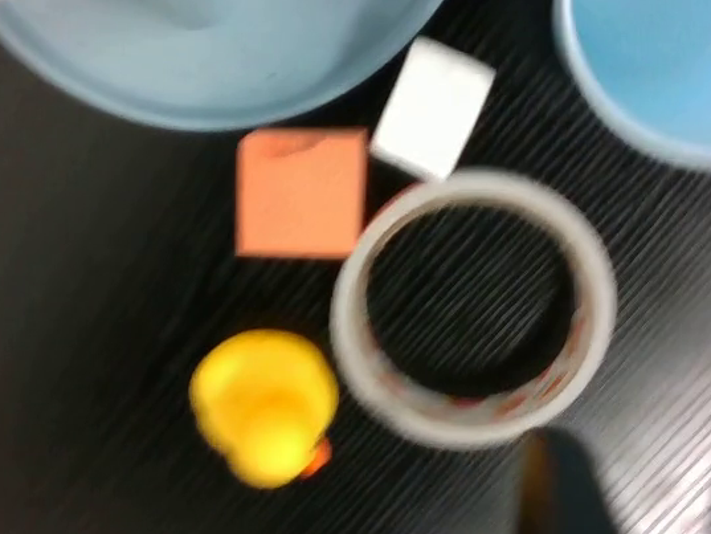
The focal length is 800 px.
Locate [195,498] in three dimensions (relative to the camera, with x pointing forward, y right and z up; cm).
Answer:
(30.8, -6.2, -8.9)

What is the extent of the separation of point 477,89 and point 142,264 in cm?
13.5

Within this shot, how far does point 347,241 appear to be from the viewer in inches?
10.26

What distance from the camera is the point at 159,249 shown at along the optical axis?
0.293 metres

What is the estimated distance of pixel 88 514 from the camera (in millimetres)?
310

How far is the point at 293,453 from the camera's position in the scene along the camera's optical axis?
0.870ft

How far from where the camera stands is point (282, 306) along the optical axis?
11.57 inches

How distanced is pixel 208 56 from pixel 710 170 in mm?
176

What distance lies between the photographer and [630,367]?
0.289 meters

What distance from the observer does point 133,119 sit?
0.287 metres

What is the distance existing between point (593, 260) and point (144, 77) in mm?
166

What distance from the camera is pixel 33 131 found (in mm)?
289

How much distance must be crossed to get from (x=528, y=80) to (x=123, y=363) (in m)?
0.178

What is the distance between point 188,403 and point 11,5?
153 millimetres

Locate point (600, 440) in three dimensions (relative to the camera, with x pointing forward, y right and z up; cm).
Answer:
(29.4, 8.9, -6.3)

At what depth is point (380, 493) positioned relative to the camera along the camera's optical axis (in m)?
0.304

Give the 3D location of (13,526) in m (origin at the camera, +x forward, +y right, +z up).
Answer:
(0.312, -0.133, -0.101)

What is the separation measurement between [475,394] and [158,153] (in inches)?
5.66
